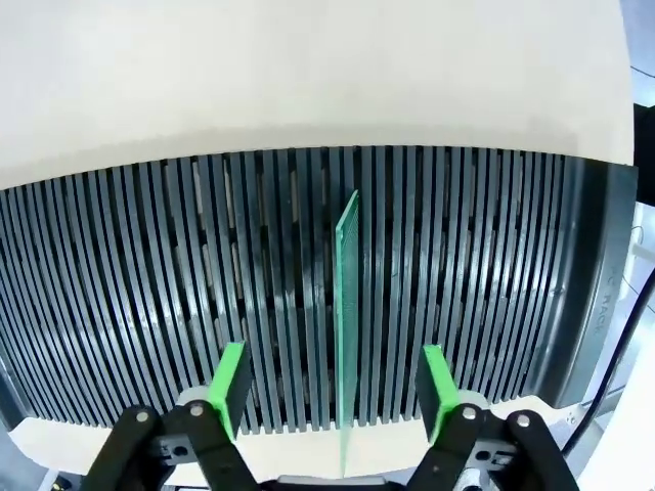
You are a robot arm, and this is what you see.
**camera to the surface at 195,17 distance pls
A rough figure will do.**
It's about 16 centimeters away.

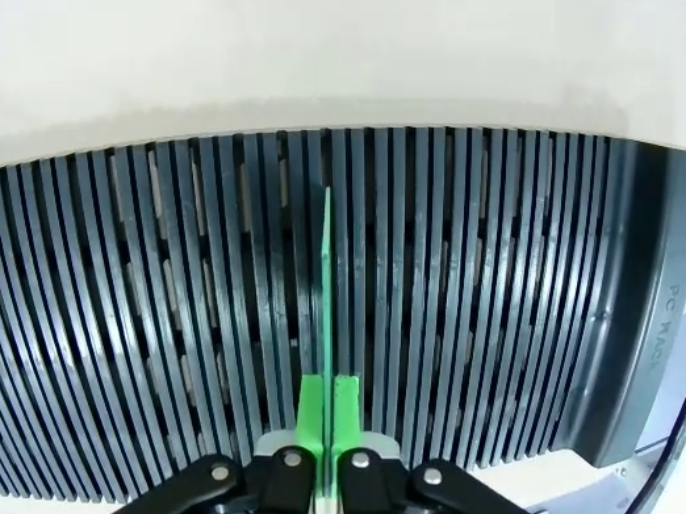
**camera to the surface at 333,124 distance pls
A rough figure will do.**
It's about 19 centimeters away.

